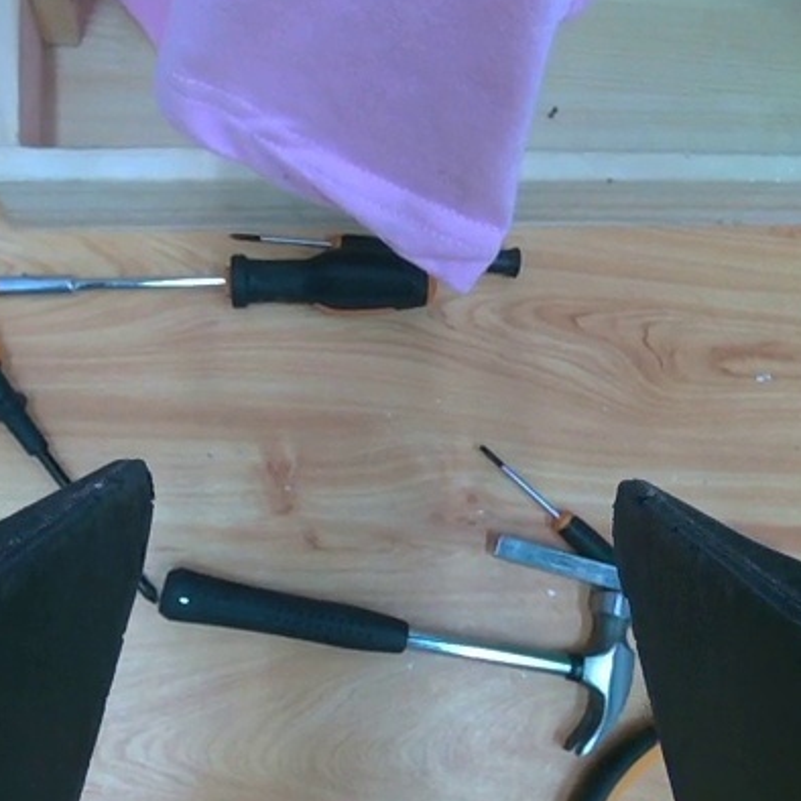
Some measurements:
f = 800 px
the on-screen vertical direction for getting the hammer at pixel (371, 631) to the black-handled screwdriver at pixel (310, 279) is up
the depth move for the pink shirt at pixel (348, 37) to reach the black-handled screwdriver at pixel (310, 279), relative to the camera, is farther
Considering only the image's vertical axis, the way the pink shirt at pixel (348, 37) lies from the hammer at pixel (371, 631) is up.
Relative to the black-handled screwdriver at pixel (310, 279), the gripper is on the right.
